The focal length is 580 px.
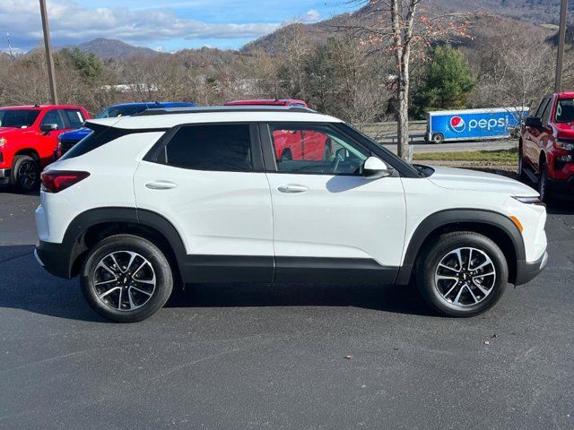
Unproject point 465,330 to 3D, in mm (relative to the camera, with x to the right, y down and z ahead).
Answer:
(1465, 944, 4762)

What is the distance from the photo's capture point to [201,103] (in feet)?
100

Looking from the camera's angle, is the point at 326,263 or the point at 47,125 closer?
the point at 326,263

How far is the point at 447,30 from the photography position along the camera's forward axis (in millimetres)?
12008

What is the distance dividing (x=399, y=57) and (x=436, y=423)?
10587mm

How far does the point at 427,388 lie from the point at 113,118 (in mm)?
3463

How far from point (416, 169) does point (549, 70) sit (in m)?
21.4

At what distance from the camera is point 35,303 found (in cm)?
557

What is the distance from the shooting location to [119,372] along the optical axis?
411 centimetres

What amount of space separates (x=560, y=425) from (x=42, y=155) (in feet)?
39.6

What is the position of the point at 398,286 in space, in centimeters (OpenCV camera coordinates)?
(114, 73, 595)

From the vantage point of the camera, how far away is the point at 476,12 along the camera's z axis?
12.5 meters

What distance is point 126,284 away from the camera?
493cm

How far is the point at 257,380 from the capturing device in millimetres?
3963

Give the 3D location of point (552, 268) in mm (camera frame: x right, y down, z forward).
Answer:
(2968, 596, 6492)

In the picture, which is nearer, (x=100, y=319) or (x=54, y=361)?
(x=54, y=361)

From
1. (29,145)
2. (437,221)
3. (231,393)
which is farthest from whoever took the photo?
(29,145)

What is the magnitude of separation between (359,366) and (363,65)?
68.7ft

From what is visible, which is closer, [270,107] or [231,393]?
[231,393]

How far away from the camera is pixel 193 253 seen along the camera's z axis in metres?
4.84

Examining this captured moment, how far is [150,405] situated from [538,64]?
2193cm

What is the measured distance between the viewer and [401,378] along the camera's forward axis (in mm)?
3959

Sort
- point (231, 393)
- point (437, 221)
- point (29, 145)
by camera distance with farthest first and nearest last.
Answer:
point (29, 145) > point (437, 221) > point (231, 393)
